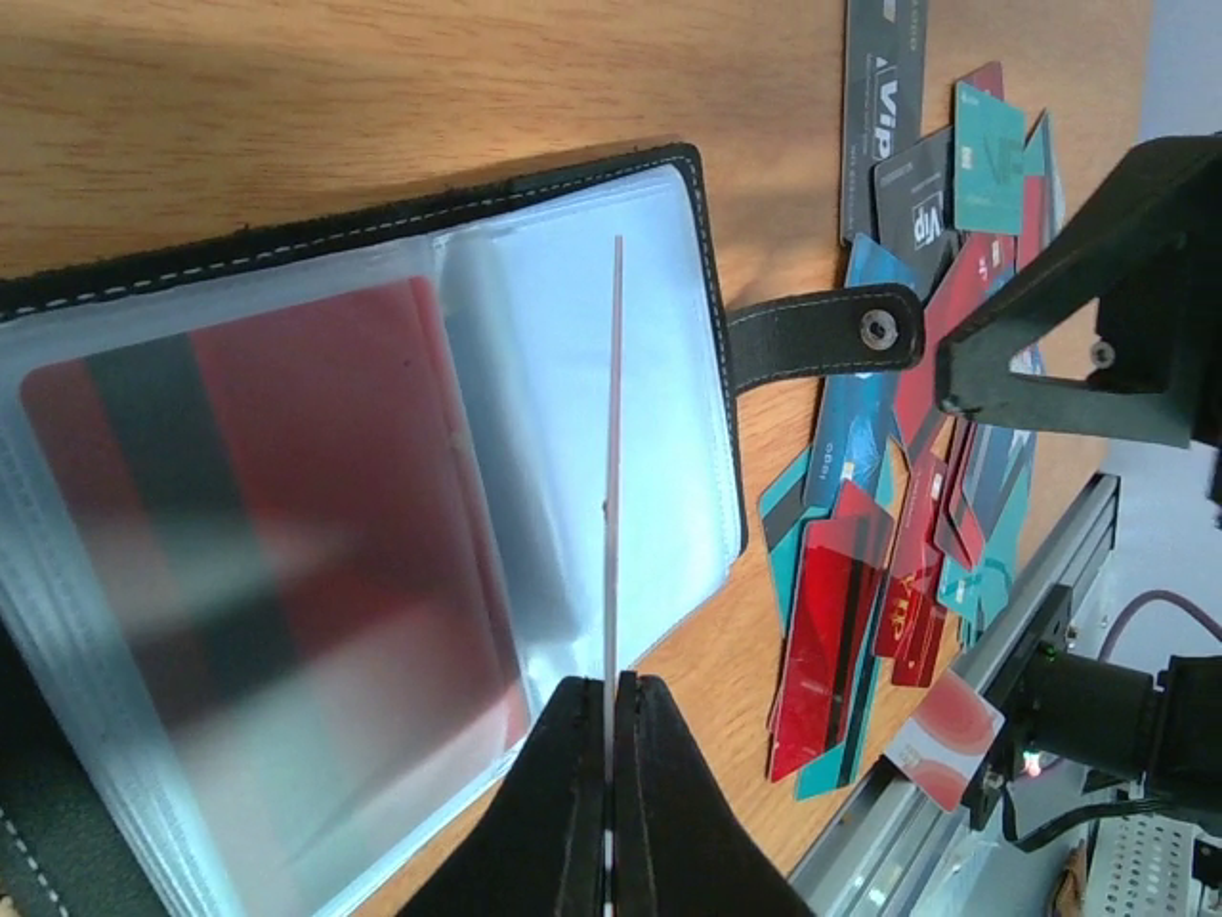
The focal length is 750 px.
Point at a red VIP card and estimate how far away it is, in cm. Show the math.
Position in the image: (842, 564)
Opposite edges: (808, 761), (855, 486)
Span in pixels = √((855 − 808)² + (761 − 486)²) = 279 px
True span ≈ 9.5 cm
Depth = focal length × true span ÷ span in pixels = 750 × 9.5 ÷ 279 = 25.5 cm
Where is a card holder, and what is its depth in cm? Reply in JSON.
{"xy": [302, 449], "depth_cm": 10.2}
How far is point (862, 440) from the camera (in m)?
0.253
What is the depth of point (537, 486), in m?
0.134
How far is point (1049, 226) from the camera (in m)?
0.392
